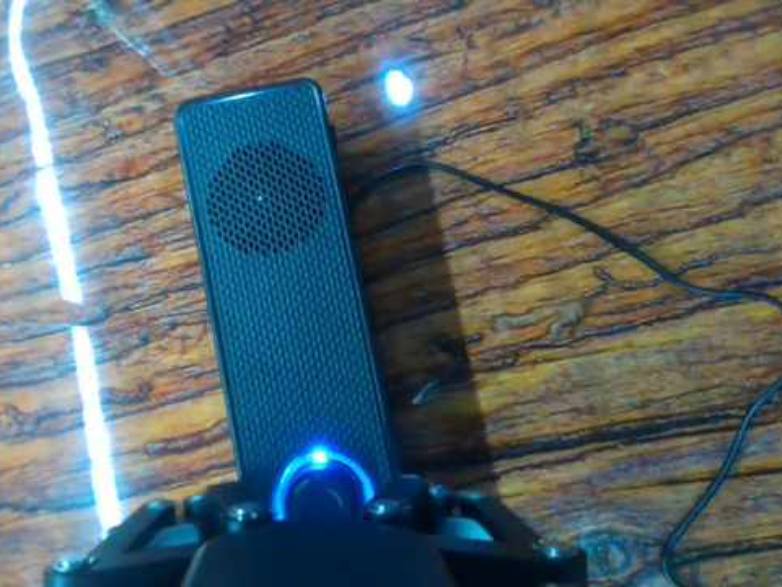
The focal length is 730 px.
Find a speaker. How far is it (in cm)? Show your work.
Pixel: (308, 413)
Endpoints: (211, 316), (360, 288)
Size in the image = √((360 - 211)² + (316 - 288)²) = 152 px
Real size ≈ 5.6 cm
Distance = focal length × real size / size in the image = 730 × 5.6 / 152 = 26.9 cm
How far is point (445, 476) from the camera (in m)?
0.314
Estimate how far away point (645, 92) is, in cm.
31.6
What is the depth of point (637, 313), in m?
0.308
